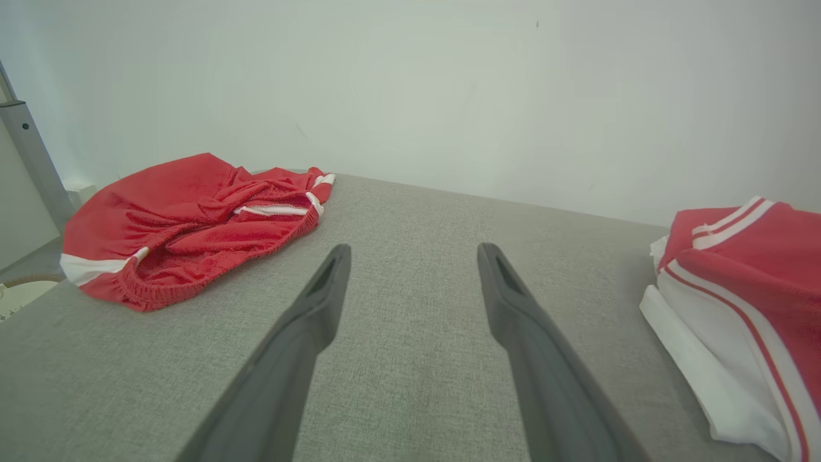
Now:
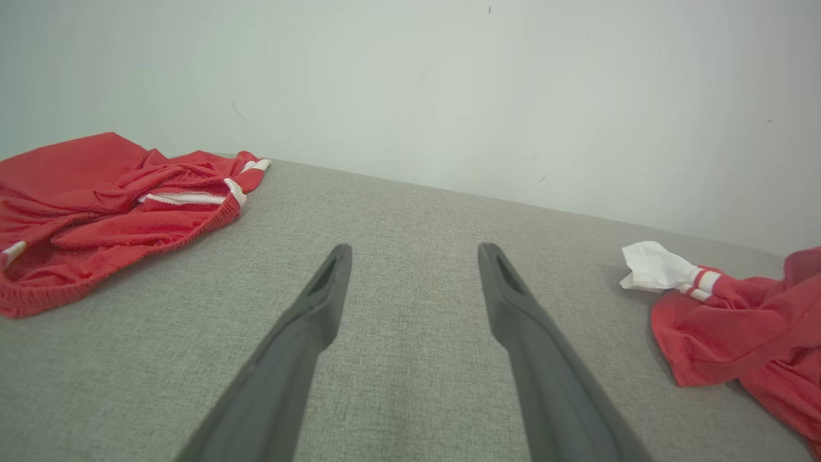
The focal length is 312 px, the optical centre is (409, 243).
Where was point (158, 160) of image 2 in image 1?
[244, 176]
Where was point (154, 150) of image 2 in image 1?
[240, 168]
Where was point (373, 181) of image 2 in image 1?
[428, 192]
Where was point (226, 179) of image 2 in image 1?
[307, 193]
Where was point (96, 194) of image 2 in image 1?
[200, 206]
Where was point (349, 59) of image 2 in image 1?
[403, 78]
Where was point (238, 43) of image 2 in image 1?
[303, 69]
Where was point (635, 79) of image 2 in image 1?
[692, 84]
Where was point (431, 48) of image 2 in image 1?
[481, 63]
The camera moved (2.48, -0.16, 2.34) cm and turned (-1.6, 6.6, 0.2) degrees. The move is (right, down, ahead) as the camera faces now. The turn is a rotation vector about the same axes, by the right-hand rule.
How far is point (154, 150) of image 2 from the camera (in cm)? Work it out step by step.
Same point in image 1: (240, 168)
Lens distortion: too large to triangulate
Depth ≈ 32.0 cm
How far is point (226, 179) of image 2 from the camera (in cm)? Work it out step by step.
Same point in image 1: (307, 193)
Lens distortion: small
With the camera's turn undone = (307, 193) rotated by (1.6, -6.6, -0.2) degrees = (265, 182)
Shift in x = 265 − 226 = 39 px
Pixels from centre = 265 − 409 = -144 px
Depth = (focal length × move right − pixels from centre × move ahead) ÷ shift = (312 × 2.48 − (-144) × 2.34) ÷ 39 = (773.76 − (-336.96)) ÷ 39 = 1110.72 ÷ 39 = 28.5 cm
